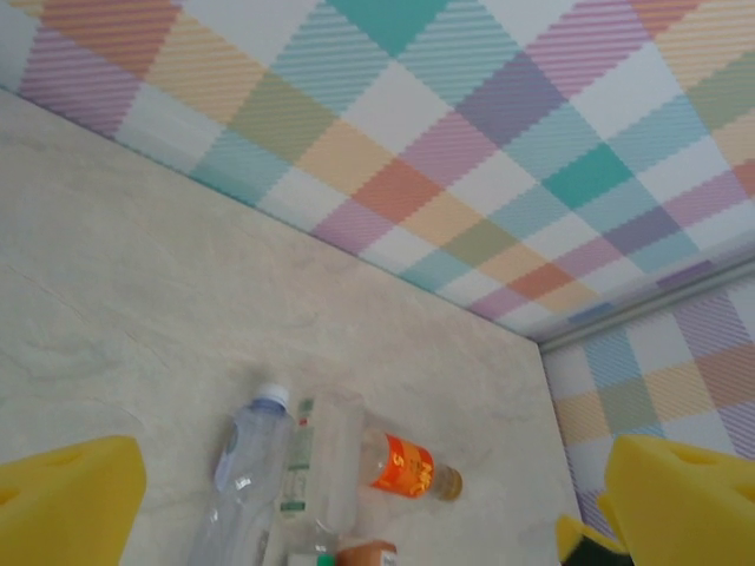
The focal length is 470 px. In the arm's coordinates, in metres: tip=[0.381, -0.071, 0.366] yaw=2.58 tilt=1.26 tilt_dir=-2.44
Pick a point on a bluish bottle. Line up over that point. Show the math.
Bluish bottle: pixel (249, 453)
Going straight down, the gripper lands: below the image
Error right in the image ≈ 0.125 m
Error up in the image ≈ 0.105 m
Image right, in the arm's axes = (cos(yaw), sin(yaw)) = (cos(2.58), sin(2.58)) = (-0.846, 0.533)
Image up, in the arm's axes = (-sin(yaw), cos(yaw)) = (-0.533, -0.846)
Move = error right · image right + error up · image up = 0.125 · (-0.846, 0.533) + 0.105 · (-0.533, -0.846) = (-0.162, -0.022) m
Target = tip + move = (0.381, -0.071) + (-0.162, -0.022) = (0.219, -0.093) m
Length of the move = √((-0.162)² + (-0.022)²) = 0.163 m
Lined up already (within 0.02 m)? 0.163 ≥ 0.02, so no
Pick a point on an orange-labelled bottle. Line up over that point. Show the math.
Orange-labelled bottle: pixel (407, 464)
Going straight down, the gripper lands: below the image
Error right in the image ≈ 0.302 m
Error up in the image ≈ 0.130 m
Image right, in the arm's axes = (cos(yaw), sin(yaw)) = (cos(2.58), sin(2.58)) = (-0.846, 0.533)
Image up, in the arm's axes = (-sin(yaw), cos(yaw)) = (-0.533, -0.846)
Move = error right · image right + error up · image up = 0.302 · (-0.846, 0.533) + 0.130 · (-0.533, -0.846) = (-0.325, 0.051) m
Target = tip + move = (0.381, -0.071) + (-0.325, 0.051) = (0.056, -0.020) m
Length of the move = √((-0.325)² + 0.051²) = 0.329 m
Lined up already (within 0.02 m)? 0.329 ≥ 0.02, so no
